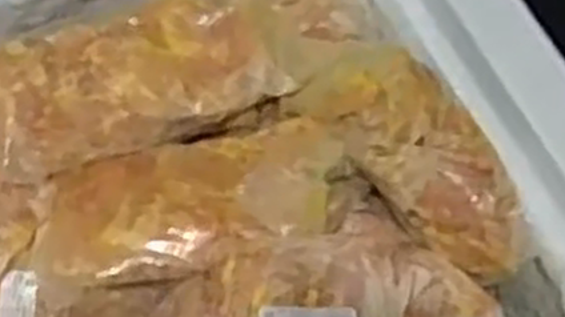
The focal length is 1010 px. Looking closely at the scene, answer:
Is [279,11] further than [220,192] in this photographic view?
Yes

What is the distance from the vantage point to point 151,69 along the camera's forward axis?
857 mm

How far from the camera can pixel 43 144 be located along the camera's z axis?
81.0 cm

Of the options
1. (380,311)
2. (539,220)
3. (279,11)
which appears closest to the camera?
(380,311)

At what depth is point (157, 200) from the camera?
31.78 inches

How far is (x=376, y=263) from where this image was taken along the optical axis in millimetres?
752

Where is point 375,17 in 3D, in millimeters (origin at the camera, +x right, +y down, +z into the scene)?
(81, -125, 905)

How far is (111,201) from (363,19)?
0.28m

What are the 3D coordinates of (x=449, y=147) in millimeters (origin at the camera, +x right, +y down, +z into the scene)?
(128, -9, 800)

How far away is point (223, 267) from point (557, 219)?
26.2cm

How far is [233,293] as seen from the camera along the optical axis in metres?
0.75

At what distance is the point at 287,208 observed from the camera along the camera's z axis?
81.2cm

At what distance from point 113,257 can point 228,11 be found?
0.788 feet

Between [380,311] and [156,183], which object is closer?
[380,311]

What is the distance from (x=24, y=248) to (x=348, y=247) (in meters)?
0.28

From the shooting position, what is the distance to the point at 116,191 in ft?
2.71

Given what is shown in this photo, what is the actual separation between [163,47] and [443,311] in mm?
316

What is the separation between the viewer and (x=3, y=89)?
815 mm

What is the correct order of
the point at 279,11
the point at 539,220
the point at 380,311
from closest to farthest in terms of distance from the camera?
1. the point at 380,311
2. the point at 539,220
3. the point at 279,11

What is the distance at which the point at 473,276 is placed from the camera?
2.683 feet

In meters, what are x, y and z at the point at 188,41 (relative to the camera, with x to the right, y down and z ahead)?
(-0.081, -0.101, 0.869)

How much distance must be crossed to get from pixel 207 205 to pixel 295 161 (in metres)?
0.08

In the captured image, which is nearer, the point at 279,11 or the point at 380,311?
the point at 380,311
